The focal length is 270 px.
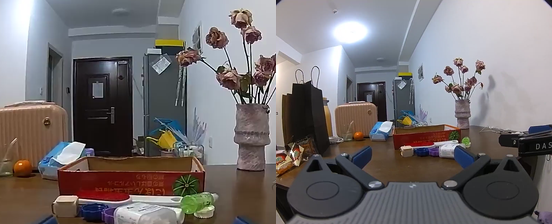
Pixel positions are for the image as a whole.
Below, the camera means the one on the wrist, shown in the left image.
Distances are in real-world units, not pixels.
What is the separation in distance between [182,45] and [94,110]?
2.421m

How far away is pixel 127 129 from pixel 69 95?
133.1 cm

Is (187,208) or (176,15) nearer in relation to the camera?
(187,208)

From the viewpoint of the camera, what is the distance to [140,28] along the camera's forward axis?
5.106 meters

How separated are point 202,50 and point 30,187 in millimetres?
2230

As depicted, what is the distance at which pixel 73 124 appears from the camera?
528.0 cm

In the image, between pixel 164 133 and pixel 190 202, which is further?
pixel 164 133

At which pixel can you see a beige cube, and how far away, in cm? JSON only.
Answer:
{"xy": [65, 206], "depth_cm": 46.5}

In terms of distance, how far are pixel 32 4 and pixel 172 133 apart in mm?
2467

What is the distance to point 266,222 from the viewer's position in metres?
0.407

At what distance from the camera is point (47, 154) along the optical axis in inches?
32.18

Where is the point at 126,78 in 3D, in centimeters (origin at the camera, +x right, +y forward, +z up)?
(-22.3, 533.7, 68.0)

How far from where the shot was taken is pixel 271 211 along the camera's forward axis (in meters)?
0.461

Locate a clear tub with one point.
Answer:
(145, 221)

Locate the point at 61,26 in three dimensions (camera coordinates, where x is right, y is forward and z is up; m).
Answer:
(-1.389, 4.646, 1.607)

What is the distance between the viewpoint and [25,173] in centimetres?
81.5

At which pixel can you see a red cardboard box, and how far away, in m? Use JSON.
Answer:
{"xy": [131, 180], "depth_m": 0.559}

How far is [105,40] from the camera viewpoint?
533.1cm

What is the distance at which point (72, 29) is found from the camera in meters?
5.081

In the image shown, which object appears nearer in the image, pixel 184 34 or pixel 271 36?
pixel 271 36

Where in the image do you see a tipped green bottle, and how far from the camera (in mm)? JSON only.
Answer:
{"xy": [196, 202], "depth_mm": 426}
